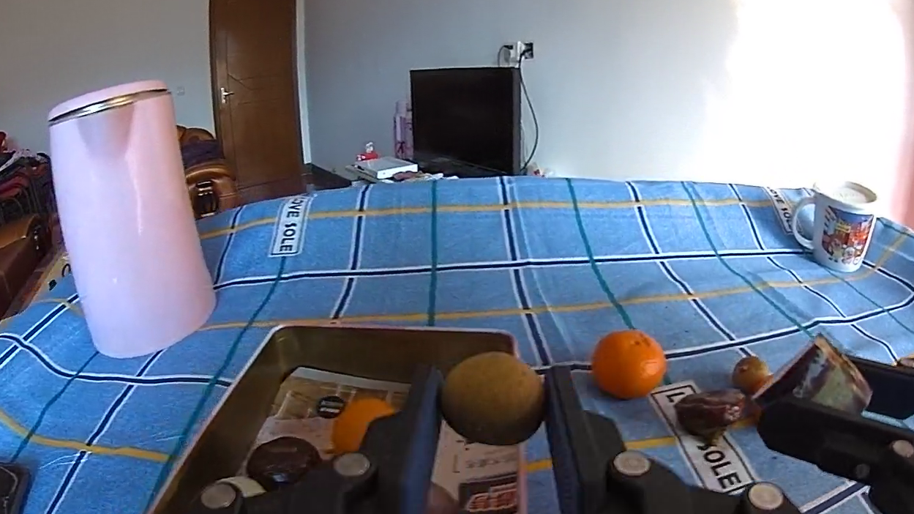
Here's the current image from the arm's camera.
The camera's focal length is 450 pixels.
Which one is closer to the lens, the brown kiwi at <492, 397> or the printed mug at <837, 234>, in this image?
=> the brown kiwi
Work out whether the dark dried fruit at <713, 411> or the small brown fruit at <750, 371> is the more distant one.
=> the small brown fruit
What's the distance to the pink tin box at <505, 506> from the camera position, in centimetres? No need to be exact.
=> 19 cm
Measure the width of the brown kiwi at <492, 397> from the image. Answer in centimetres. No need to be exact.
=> 3 cm
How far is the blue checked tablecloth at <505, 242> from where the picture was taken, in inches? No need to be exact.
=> 18 in
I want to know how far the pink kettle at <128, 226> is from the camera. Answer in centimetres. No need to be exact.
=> 26 cm
